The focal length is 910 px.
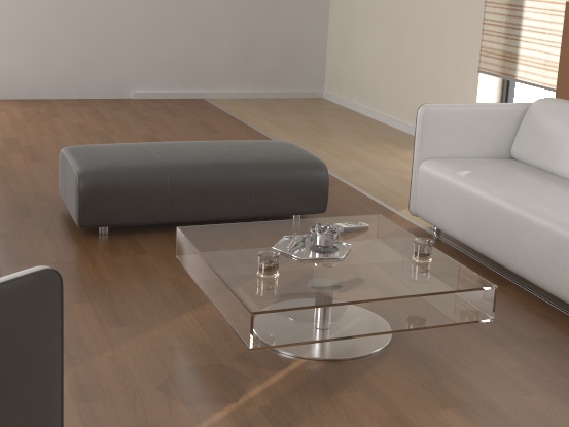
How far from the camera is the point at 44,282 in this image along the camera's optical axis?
2083 mm

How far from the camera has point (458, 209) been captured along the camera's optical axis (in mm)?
4369

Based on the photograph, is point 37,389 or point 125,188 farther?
point 125,188

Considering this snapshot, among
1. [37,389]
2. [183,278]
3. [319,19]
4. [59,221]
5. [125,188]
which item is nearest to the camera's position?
[37,389]

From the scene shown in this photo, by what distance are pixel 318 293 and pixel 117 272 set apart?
1.27 metres

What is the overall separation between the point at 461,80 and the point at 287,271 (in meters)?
3.86

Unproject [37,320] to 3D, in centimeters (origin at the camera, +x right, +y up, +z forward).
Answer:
(-55, -24, 208)

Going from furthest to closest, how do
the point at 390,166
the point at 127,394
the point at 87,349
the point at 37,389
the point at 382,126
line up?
the point at 382,126, the point at 390,166, the point at 87,349, the point at 127,394, the point at 37,389

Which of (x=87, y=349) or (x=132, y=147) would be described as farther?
(x=132, y=147)

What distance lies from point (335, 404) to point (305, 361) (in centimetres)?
32

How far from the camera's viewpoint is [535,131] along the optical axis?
473 cm

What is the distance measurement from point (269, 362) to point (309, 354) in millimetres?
150

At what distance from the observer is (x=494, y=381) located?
123 inches

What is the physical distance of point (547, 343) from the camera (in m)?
3.45

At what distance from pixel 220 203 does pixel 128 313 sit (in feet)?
3.64

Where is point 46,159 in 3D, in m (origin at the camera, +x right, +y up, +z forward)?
(-1.51, 0.34, 5.87)

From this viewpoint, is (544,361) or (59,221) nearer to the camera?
(544,361)

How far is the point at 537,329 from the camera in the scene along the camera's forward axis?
11.7ft

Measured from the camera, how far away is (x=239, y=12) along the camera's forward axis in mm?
8441

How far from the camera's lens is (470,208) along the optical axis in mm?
4266

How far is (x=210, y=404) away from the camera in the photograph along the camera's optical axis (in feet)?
9.46

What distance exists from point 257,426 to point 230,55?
6.15m

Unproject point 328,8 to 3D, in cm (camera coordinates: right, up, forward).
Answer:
(43, 199, 874)
